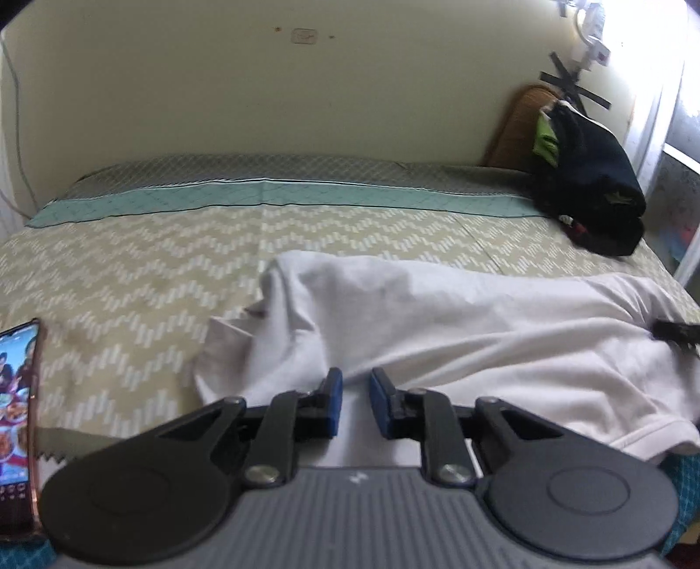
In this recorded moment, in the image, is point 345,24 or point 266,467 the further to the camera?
point 345,24

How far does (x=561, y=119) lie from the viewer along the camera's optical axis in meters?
0.380

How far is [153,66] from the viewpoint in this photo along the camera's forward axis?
0.302m

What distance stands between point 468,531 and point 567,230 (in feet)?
1.657

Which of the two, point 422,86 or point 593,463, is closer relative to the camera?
point 593,463

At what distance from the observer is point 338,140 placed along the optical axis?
1.513 feet

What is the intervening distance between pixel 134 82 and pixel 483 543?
57.1cm

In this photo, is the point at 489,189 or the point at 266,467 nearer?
the point at 266,467

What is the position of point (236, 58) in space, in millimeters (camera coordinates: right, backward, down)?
(-174, -341, -344)

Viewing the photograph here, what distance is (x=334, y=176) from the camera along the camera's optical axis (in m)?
0.415

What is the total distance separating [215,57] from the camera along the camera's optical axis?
32.9cm

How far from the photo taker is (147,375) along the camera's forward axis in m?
0.162

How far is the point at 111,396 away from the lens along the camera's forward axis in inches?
5.67

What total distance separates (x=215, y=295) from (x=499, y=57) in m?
0.549

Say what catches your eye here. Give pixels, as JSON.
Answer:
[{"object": "phone", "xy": [15, 420]}]

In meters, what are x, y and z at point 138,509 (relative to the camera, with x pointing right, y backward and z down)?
(-0.042, -0.041, 0.041)

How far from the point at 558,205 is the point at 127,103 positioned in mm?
691

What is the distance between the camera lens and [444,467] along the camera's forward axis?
0.060 metres
